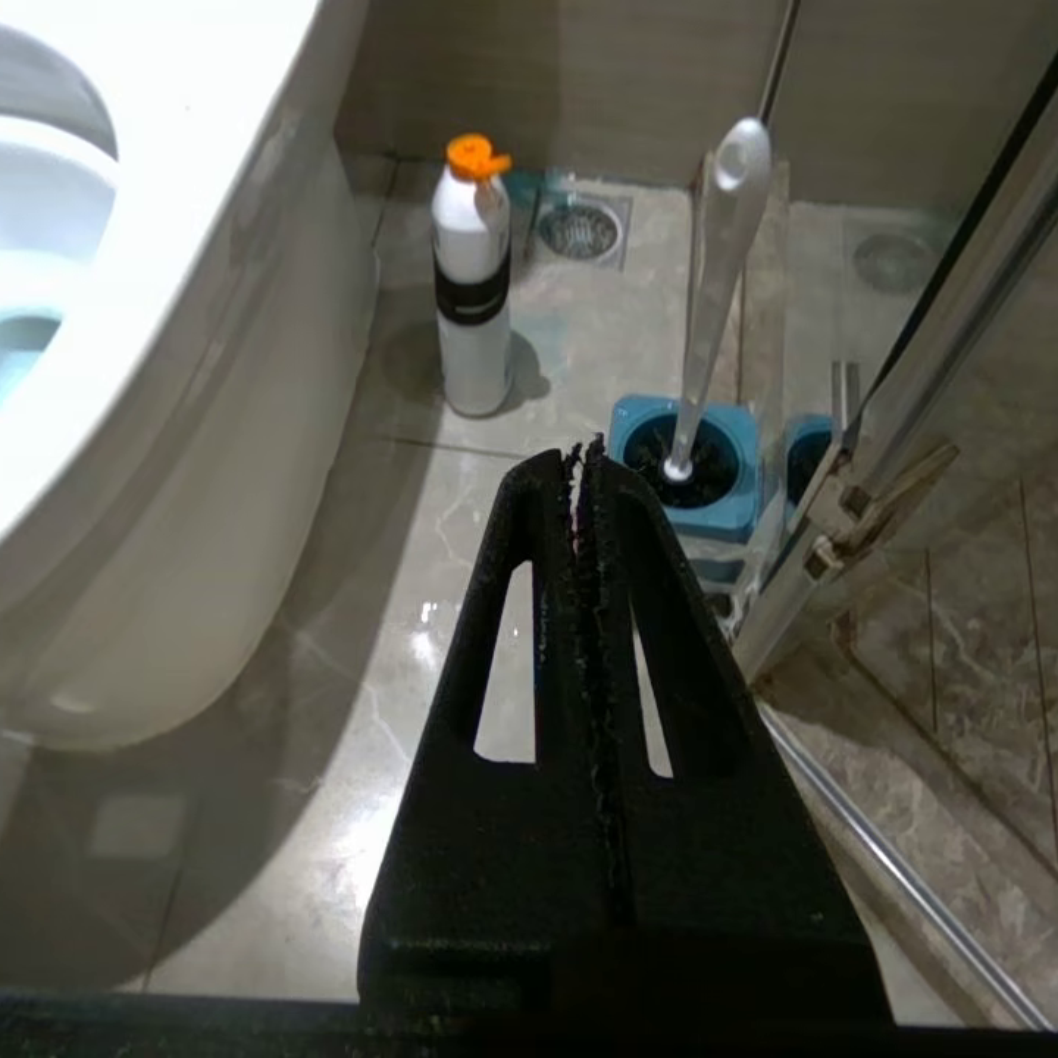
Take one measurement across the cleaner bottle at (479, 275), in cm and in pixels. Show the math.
Real size ≈ 5.9 cm
Opposite edges: (434, 275), (510, 275)
Size in the image = 510 - 434 = 76 px
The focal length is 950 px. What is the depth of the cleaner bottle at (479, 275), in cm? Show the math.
Depth = focal length * real size / size in the image = 950 * 5.9 / 76 = 73.8 cm
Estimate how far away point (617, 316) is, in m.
0.928
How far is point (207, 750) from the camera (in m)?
0.735
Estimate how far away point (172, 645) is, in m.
0.665
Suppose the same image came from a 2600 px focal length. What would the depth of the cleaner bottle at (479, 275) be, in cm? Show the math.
Depth = focal length * real size / size in the image = 2600 * 5.9 / 76 = 201.8 cm
